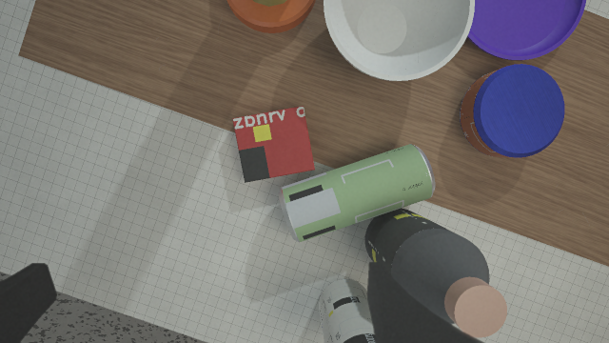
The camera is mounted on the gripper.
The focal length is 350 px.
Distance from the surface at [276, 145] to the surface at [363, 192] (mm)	91 mm
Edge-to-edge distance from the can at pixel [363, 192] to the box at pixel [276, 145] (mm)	6 mm
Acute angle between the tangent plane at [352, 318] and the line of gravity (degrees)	0°
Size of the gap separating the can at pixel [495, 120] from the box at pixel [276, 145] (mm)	150 mm
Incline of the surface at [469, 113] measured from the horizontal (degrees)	89°
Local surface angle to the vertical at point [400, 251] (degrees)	0°
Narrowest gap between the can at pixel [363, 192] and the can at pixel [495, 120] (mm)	56 mm
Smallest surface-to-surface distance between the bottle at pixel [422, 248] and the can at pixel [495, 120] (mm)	87 mm
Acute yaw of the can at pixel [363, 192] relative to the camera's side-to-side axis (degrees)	19°
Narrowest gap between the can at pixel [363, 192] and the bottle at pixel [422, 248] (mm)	5 mm
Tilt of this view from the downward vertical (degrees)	4°
